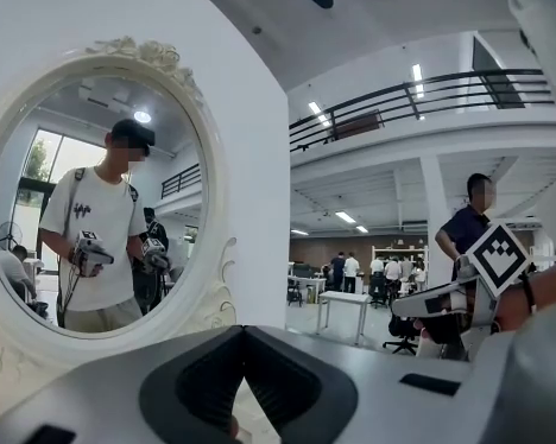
Camera-wise, the spot at (314, 181) or the spot at (351, 220), which is closer?
Answer: The spot at (314, 181)
What's the z-distance of the spot at (201, 102) from the camera?
Answer: 14.8 in
Where along the depth axis is the spot at (216, 277), counting from the camera?
Answer: 15.3 in
How far from the camera would you say the spot at (203, 229) is?
Answer: 15.6 in
From the camera, how far is the spot at (163, 190)?
Answer: 13.6 in
From the spot at (334, 111), how far is the spot at (314, 181)?
Answer: 50.2 in
